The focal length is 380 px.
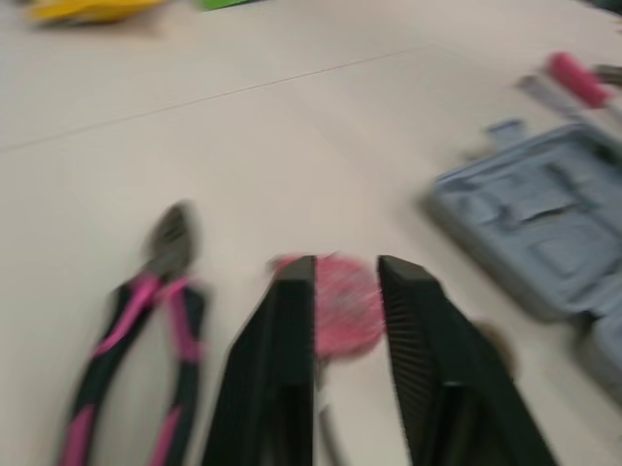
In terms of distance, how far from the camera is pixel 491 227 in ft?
0.81

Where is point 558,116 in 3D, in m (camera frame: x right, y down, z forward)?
(0.242, -0.119, 0.376)

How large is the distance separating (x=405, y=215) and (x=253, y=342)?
198 millimetres

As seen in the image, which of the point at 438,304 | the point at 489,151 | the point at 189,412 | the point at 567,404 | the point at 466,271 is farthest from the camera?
the point at 489,151

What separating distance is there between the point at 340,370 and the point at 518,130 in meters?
0.25

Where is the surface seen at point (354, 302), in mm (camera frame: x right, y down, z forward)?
(20, 34, 192)

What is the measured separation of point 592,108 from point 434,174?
9.76 inches

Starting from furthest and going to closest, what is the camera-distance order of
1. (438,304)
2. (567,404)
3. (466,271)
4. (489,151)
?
(489,151), (466,271), (567,404), (438,304)

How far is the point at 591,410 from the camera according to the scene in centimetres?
17.9

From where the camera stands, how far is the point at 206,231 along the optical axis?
0.731 feet

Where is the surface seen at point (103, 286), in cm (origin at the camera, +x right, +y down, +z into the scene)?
(-10.5, 2.6, 18.8)

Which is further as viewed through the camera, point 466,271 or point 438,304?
point 466,271

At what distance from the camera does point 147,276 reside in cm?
19.1

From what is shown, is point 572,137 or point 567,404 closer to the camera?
point 567,404

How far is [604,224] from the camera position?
0.27 meters

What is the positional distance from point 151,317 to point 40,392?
0.05 m

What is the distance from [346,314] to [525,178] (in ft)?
0.63

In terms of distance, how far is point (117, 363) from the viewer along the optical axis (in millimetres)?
164

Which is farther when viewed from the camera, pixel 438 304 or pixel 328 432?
pixel 328 432

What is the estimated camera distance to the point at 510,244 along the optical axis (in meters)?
0.24

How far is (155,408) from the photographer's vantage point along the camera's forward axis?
15.6 centimetres

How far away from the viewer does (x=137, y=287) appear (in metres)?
0.19

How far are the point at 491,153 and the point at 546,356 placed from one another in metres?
0.16
